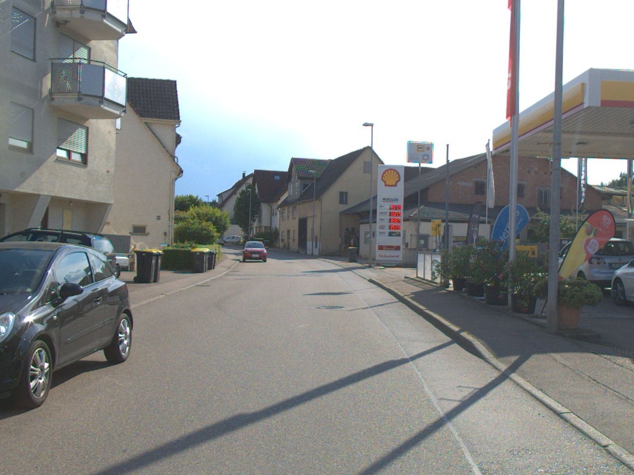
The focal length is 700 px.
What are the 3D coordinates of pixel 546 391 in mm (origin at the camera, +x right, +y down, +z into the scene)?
(2367, 1514, 7103)

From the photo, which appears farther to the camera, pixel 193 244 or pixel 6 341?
pixel 193 244

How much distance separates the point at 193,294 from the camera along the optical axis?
20.6 metres

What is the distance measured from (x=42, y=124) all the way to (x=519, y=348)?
61.1 ft

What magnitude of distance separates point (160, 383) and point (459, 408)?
3303 millimetres

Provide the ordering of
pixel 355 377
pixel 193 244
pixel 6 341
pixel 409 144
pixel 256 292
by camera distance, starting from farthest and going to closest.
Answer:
1. pixel 193 244
2. pixel 409 144
3. pixel 256 292
4. pixel 355 377
5. pixel 6 341

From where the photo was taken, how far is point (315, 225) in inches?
2917

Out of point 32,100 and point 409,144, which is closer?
point 32,100

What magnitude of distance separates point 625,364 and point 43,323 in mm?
6625

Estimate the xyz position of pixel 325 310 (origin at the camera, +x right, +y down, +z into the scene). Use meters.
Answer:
(0.20, 1.58, 15.86)

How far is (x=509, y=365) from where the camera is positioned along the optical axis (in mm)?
8591

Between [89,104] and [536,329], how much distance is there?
17514 mm

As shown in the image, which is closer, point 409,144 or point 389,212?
point 409,144

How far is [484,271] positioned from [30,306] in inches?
431

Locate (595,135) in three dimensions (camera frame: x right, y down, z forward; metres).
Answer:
(8.58, -2.99, 21.17)

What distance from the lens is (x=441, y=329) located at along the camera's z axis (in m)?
12.4

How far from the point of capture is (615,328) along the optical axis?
486 inches

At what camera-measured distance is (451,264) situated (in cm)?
1805

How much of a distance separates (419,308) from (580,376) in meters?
8.23

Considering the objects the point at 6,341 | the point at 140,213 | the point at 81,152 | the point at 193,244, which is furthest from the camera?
the point at 193,244

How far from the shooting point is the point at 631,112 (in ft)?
59.3

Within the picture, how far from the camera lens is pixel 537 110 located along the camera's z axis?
67.1ft

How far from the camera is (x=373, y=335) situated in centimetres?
1165
